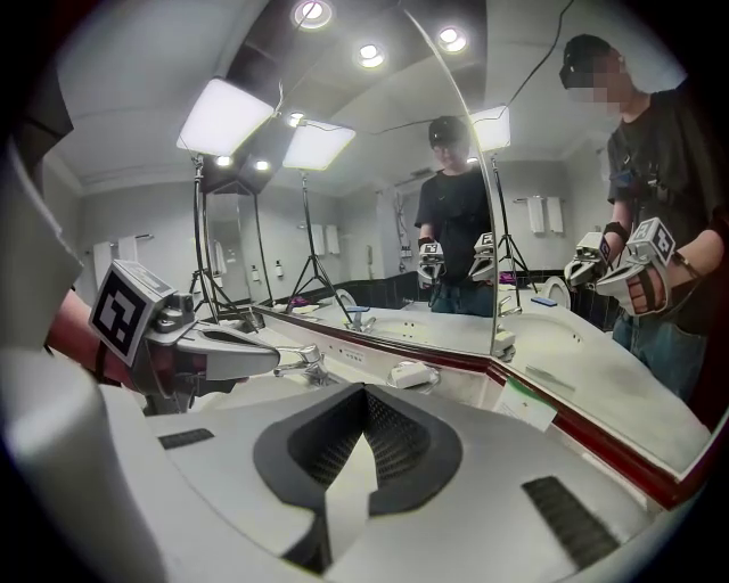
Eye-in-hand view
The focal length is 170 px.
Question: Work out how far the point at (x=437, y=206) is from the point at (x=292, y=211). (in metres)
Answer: around 1.584 metres

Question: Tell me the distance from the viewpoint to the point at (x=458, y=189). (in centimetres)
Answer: around 69.0 centimetres

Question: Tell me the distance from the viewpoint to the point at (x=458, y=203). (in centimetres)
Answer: around 71.1 centimetres

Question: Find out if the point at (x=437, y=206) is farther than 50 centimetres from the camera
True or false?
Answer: true

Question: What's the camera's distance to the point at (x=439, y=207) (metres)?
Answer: around 0.782 metres

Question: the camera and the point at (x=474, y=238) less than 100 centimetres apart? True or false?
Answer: true

